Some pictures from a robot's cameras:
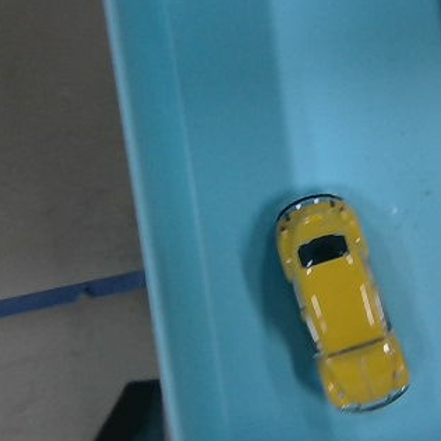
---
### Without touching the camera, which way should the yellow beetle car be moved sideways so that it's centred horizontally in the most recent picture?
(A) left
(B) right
A

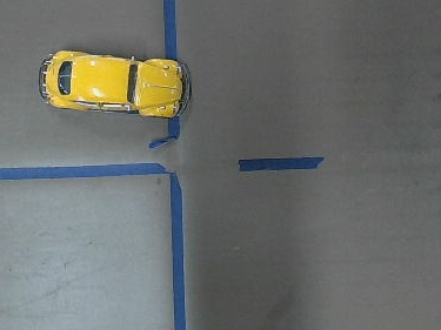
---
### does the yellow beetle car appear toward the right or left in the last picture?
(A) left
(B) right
A

